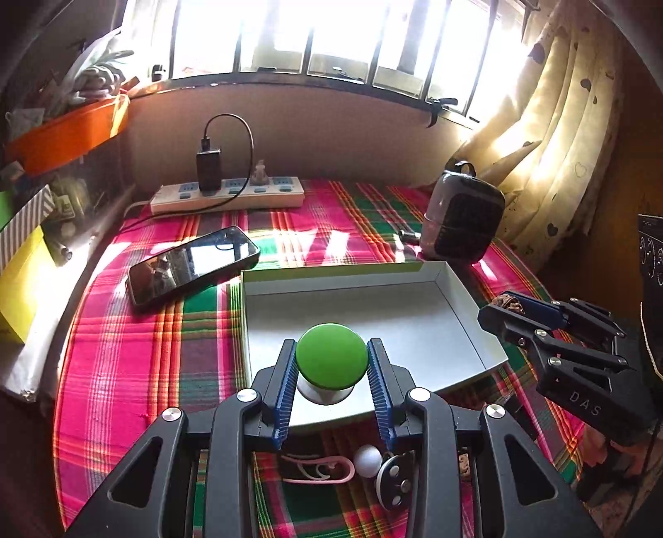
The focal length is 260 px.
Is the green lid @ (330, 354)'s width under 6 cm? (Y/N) Y
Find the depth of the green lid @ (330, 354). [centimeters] 10.9
